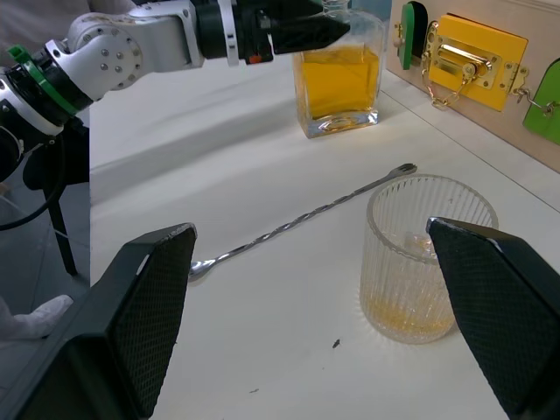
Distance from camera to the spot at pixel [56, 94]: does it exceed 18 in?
No.
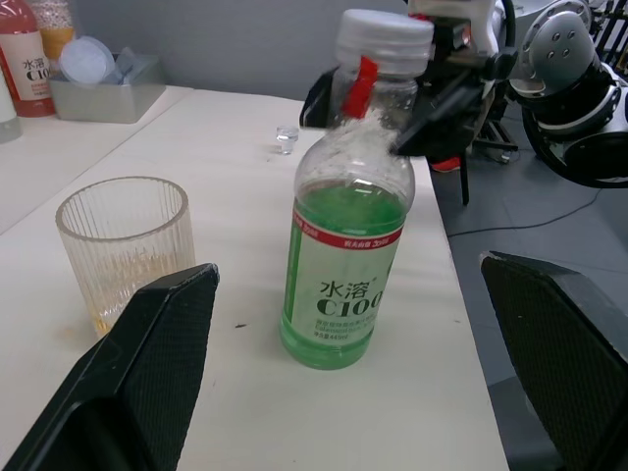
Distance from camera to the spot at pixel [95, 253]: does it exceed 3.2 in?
Yes.
